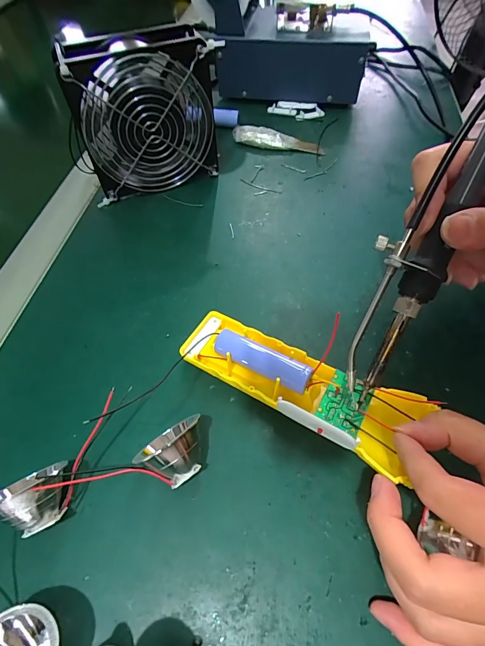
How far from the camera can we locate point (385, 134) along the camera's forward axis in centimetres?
41.0

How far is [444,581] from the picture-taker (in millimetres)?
131

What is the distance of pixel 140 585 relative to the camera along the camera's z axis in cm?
18.2

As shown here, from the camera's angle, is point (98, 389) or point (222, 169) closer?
point (98, 389)

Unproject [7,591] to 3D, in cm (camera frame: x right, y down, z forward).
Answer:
(-12.3, 14.1, 18.0)

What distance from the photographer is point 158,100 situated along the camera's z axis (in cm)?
29.3

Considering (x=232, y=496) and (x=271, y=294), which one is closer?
(x=232, y=496)

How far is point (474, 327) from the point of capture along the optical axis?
0.26 meters

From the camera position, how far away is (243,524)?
0.20 meters

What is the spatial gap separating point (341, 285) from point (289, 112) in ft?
0.92

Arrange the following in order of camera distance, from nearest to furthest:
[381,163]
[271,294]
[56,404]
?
[56,404] < [271,294] < [381,163]

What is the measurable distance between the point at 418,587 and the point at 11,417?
0.25m

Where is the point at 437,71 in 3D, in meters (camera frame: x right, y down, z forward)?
(0.267, -0.346, 0.474)

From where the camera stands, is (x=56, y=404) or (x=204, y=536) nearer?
(x=204, y=536)

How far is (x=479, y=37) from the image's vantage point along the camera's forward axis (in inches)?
21.92

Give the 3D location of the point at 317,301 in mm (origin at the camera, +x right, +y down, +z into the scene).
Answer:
(61, -17, 282)

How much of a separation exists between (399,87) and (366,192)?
0.748 ft

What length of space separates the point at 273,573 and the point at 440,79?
603mm

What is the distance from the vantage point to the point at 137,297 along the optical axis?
28.9 centimetres

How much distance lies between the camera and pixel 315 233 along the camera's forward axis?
323mm

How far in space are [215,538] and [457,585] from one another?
11.8 cm

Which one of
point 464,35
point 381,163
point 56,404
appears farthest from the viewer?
point 464,35

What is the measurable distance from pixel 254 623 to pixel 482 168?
0.26 metres
